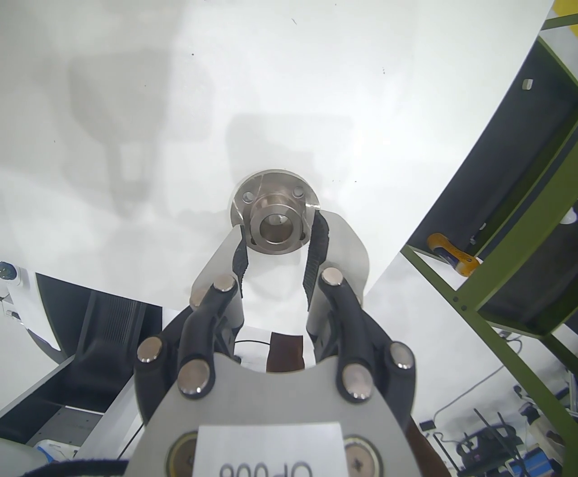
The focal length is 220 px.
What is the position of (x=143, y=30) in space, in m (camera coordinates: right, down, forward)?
(-0.066, -0.096, 0.096)

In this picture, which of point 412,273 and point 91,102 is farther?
point 412,273

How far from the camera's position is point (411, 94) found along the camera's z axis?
114mm

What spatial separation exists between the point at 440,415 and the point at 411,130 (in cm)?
258.6

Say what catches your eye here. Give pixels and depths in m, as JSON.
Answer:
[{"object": "metal flanged hub", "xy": [271, 213], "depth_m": 0.124}]

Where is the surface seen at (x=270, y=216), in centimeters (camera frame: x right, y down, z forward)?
(-0.6, -0.7, 12.6)

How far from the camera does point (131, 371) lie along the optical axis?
1.883 ft

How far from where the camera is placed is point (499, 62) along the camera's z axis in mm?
106

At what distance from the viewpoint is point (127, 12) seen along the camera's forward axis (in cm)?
9.2

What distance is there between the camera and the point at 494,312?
0.480 m

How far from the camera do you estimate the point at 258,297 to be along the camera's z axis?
0.177 meters

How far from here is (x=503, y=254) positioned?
401mm

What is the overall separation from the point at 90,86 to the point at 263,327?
203mm

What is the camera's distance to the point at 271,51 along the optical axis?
103 mm

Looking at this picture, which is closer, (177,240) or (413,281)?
(177,240)

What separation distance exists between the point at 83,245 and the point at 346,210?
0.185 m

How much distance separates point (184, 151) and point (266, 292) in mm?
117

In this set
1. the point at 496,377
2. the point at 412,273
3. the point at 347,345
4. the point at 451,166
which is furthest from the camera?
the point at 496,377
